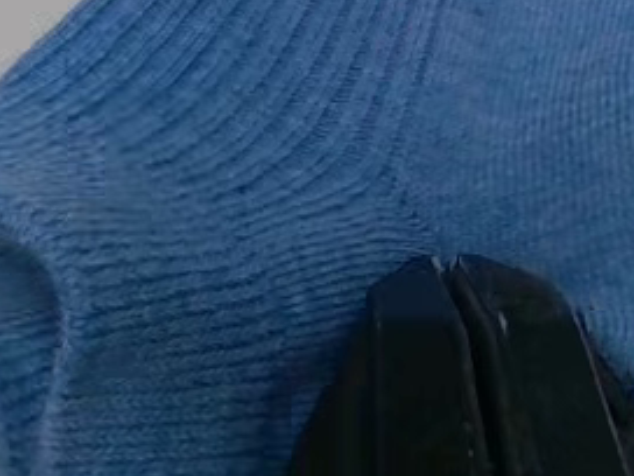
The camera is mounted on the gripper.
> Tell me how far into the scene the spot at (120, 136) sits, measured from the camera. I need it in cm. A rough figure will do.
10 cm
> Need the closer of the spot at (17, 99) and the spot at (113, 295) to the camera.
the spot at (113, 295)
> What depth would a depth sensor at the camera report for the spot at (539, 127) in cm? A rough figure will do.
11 cm
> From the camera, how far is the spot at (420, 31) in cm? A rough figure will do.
11 cm
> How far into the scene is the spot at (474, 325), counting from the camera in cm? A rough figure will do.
8 cm
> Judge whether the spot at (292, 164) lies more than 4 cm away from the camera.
yes
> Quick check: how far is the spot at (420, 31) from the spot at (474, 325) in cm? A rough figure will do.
5 cm
